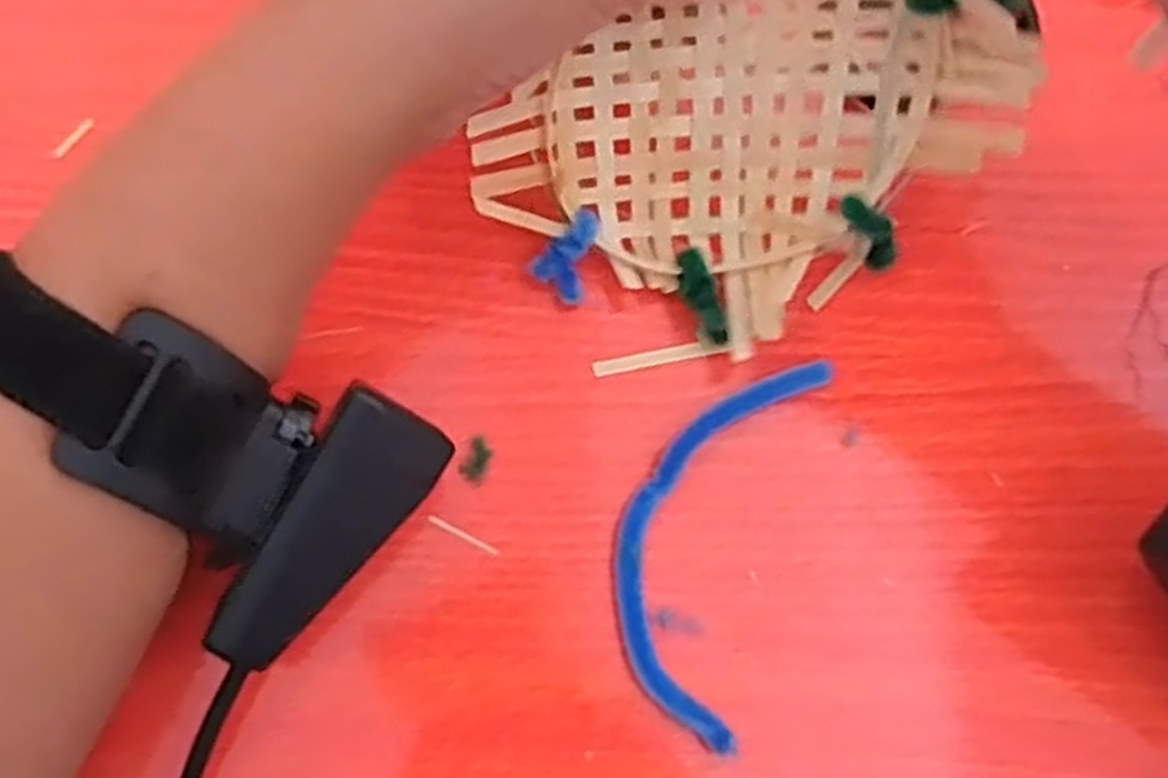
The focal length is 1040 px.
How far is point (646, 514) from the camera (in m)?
0.274
